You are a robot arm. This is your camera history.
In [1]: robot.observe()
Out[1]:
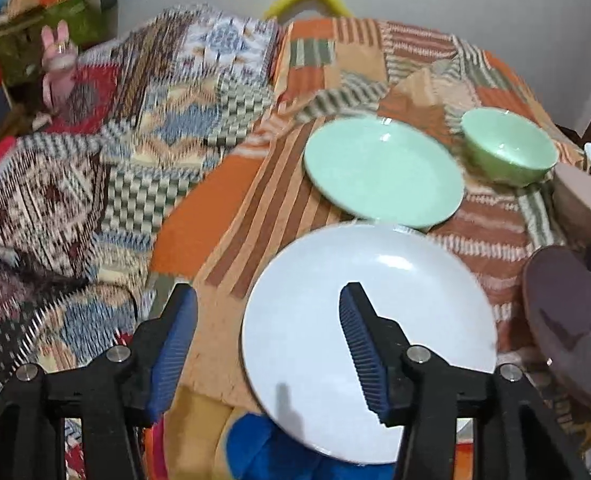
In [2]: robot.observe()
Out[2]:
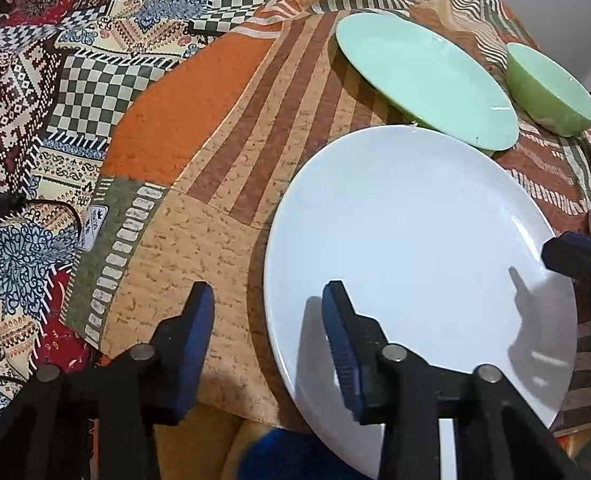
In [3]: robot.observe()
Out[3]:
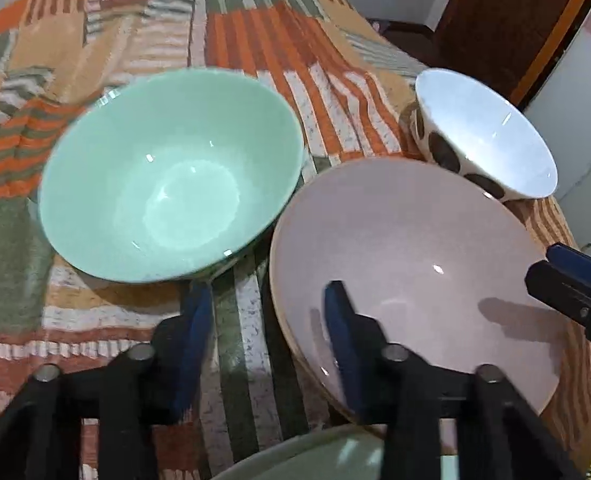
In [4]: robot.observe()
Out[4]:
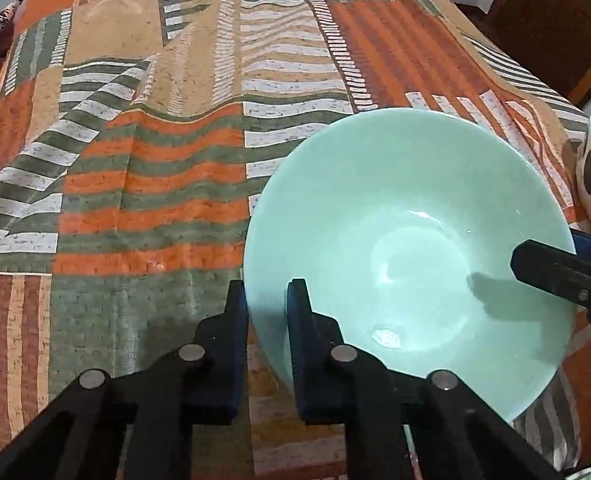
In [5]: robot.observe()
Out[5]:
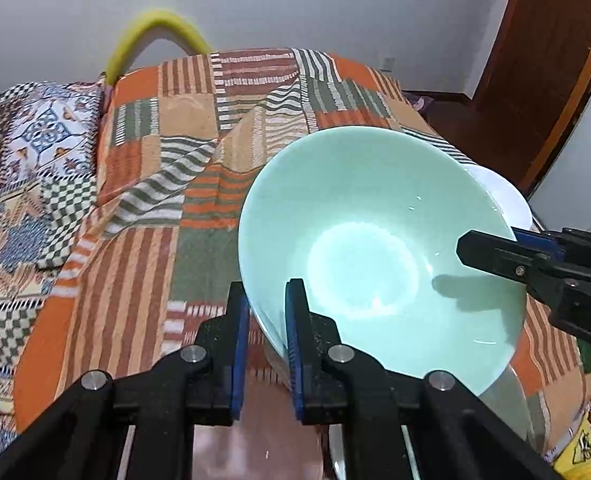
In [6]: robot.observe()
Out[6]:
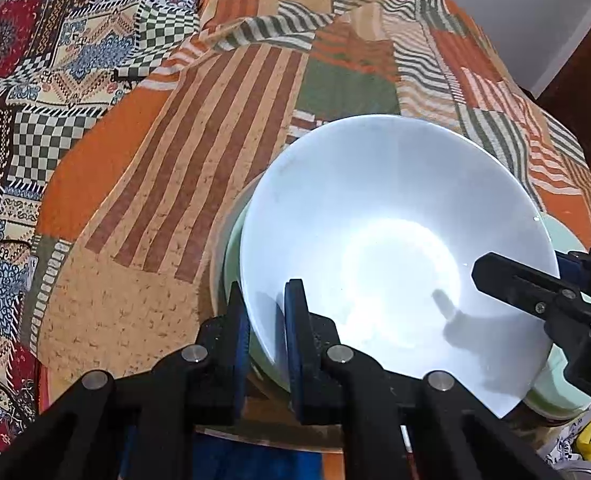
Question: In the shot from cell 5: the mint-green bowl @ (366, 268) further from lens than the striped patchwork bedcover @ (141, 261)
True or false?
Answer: false

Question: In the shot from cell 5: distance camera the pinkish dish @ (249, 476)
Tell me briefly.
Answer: 226 mm from the camera.

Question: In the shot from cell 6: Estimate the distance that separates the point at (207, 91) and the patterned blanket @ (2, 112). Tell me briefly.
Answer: About 324 mm.

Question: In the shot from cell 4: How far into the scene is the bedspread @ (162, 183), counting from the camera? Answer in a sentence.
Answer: I'd say 170 mm.

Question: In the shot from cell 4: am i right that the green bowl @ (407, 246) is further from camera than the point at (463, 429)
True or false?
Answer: true

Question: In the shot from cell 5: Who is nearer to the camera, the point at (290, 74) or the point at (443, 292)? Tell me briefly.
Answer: Should be the point at (443, 292).

